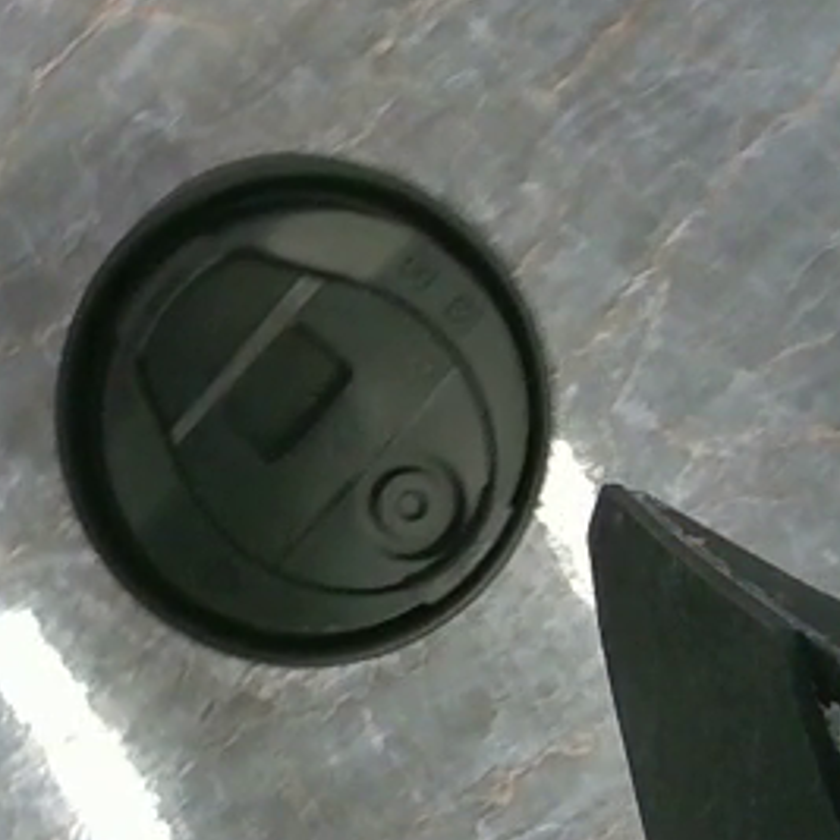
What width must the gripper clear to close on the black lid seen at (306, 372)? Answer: Best guess: 0.084 m.
